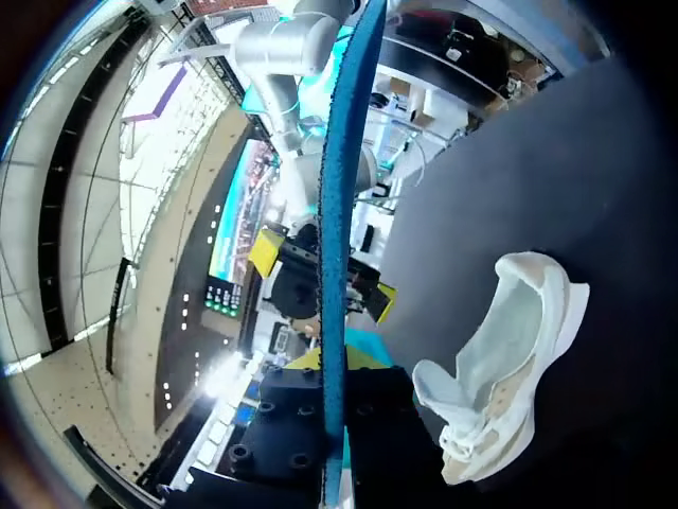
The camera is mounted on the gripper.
<question>Is the gap between the camera and the insole at (337, 212) smaller than 30 mm? Reply YES or NO.</question>
<answer>NO.</answer>
<question>From the camera's point of view, is the shoe at (509, 362) or the spot at (413, 320) farther away?</question>
<answer>The spot at (413, 320).</answer>
<question>For my depth test, please say which of the spot at (313, 84) and the spot at (474, 267) is the farther object.</question>
<answer>The spot at (313, 84).</answer>
<question>How far is the spot at (207, 420) from where the picture was taken?</question>
<answer>4424 mm.</answer>
<question>Kindly provide the distance between the shoe at (509, 362) and the insole at (337, 212).</question>
<answer>225 mm.</answer>
<question>At what distance from the camera does the spot at (443, 286) appear?</question>
<answer>450 mm.</answer>
<question>How far away does the spot at (495, 214) sit from the point where this was shot?</question>
<answer>323 mm.</answer>
<question>What distance separates the spot at (478, 204) from the camera?</question>
<answer>383 mm.</answer>
